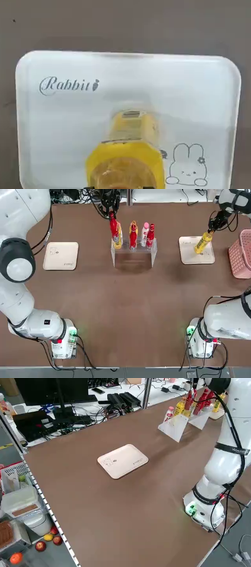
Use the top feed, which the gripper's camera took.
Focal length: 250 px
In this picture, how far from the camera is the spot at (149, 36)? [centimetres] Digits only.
33.4
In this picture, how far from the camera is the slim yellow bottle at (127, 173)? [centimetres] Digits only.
15.8
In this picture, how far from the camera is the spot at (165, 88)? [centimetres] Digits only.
33.6
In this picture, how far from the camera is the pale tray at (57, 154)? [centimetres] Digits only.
36.4
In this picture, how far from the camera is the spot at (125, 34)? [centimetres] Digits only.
33.8
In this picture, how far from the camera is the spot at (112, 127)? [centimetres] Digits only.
28.0
